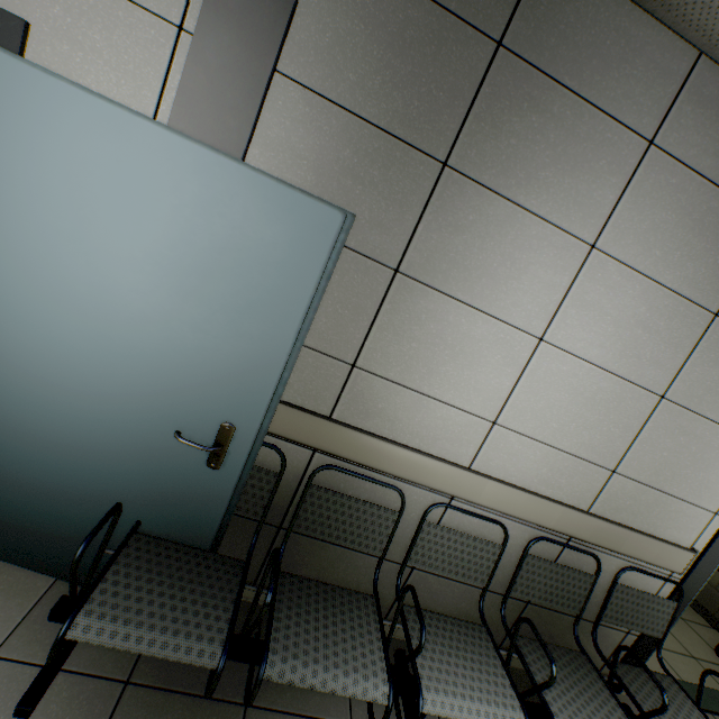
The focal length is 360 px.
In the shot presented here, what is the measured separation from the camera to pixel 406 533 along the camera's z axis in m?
2.02

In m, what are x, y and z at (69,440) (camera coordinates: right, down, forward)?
(-1.24, 0.35, 1.53)

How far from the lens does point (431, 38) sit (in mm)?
1426

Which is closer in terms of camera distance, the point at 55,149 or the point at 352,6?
the point at 55,149

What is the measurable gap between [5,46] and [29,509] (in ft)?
5.98

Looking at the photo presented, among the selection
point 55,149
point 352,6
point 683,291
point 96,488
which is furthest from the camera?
point 683,291

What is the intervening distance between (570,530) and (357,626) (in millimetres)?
1323

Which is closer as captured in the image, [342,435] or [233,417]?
[233,417]

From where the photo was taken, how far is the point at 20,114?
4.13 ft

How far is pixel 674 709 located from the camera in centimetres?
194

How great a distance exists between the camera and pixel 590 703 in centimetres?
174

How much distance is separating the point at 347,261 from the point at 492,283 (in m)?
0.69

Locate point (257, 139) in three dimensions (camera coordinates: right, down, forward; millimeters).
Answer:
(-412, -889, 1455)

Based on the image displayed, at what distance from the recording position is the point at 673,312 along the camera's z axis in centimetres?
183

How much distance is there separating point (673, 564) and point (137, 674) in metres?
2.95

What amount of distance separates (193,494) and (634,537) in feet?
8.09

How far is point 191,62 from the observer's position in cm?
134

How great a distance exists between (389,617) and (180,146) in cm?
260

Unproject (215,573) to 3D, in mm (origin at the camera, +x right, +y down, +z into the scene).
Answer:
(-623, 923, 1551)

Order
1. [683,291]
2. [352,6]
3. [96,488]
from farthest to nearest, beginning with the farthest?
[683,291] > [96,488] > [352,6]

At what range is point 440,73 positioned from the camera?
1460 mm

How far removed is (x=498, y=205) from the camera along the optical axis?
5.29 feet
